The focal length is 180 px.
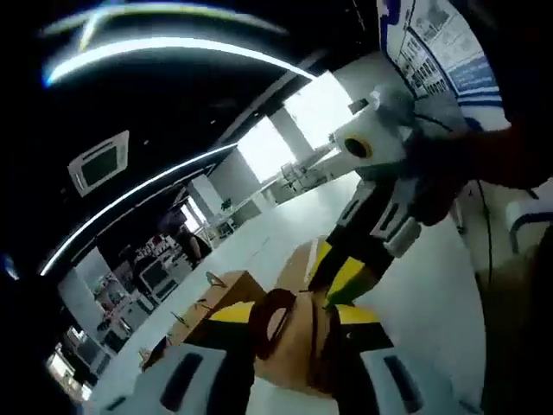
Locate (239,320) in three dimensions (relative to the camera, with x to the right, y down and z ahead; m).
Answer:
(-0.026, 0.050, 0.081)

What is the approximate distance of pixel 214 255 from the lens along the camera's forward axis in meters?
1.019

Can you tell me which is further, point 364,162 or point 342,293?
point 364,162

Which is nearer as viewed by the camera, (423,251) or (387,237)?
(387,237)

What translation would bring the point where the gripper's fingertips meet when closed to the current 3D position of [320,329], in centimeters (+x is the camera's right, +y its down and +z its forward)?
(2.7, 3.5, 0.2)

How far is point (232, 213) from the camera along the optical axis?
4.273 m

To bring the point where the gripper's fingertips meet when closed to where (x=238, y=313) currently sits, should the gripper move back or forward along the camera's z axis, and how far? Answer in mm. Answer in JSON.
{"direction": "back", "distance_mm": 35}

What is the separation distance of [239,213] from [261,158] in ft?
5.664

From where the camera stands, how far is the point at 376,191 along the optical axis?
16.5 centimetres

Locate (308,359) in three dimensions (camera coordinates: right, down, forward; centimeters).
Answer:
(1.3, 10.0, 10.6)

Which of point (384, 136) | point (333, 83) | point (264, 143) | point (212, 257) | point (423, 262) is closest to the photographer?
point (384, 136)

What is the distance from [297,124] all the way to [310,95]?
0.862 meters

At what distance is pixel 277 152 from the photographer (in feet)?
15.473

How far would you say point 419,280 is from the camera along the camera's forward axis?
0.608 ft

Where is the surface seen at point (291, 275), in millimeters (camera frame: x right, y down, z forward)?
(2, 64, 215)

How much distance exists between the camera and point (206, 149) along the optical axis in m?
4.160

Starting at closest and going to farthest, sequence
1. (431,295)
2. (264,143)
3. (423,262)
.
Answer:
(431,295)
(423,262)
(264,143)

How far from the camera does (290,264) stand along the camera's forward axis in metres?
0.238

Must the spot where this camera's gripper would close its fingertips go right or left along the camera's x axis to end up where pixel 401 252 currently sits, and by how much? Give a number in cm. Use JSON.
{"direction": "right", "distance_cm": 8.7}

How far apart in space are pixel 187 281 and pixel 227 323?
96.7 centimetres

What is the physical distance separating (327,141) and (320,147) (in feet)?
0.752

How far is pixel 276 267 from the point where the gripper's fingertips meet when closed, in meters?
0.339

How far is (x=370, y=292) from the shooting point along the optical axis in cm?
22.5

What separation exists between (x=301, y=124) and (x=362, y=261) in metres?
4.710

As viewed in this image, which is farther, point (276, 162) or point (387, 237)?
point (276, 162)

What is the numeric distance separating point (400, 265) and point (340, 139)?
0.198m

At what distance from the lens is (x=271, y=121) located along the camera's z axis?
4322mm
